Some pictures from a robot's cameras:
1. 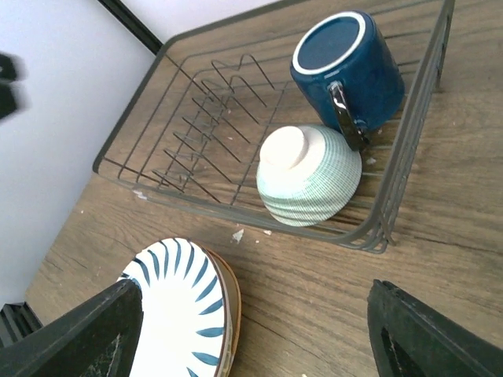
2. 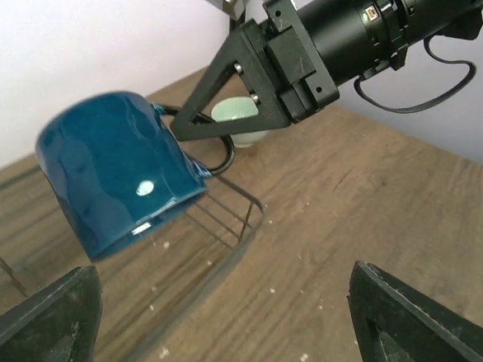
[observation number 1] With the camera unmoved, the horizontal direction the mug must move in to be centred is left.
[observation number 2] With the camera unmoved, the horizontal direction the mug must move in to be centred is right.
